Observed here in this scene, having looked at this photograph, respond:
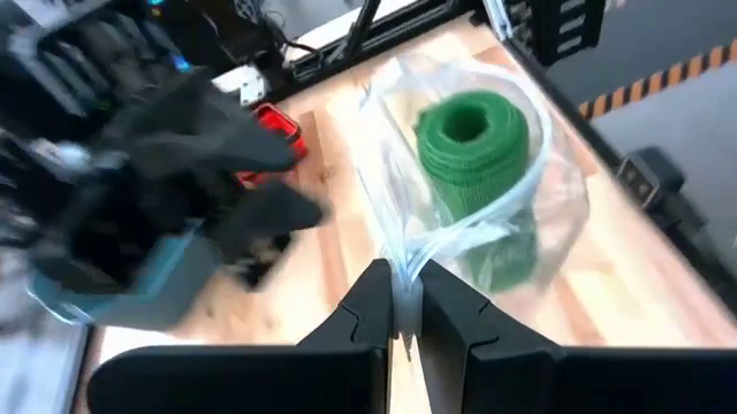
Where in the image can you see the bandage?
(472, 143)

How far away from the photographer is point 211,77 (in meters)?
0.195

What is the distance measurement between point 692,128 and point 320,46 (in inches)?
52.21

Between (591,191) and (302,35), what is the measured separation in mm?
669

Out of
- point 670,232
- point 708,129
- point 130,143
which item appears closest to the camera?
point 130,143

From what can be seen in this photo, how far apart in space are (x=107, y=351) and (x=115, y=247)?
46.2 centimetres

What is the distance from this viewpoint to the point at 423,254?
103 mm

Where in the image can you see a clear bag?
(541, 200)

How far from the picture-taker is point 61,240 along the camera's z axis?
17.4 cm

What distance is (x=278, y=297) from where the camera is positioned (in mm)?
482

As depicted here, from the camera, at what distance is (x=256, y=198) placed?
228mm

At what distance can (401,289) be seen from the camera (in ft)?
0.305

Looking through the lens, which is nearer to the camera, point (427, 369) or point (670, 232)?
point (427, 369)

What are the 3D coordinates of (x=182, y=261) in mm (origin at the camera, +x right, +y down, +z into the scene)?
(-242, 66, 477)

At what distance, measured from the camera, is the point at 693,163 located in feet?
3.960

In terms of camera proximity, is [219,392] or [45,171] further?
[45,171]

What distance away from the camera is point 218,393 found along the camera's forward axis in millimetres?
35

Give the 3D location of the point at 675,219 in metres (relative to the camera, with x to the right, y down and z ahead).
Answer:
(0.287, 0.008, 0.348)

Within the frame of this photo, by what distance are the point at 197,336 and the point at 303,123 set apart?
14.66 inches
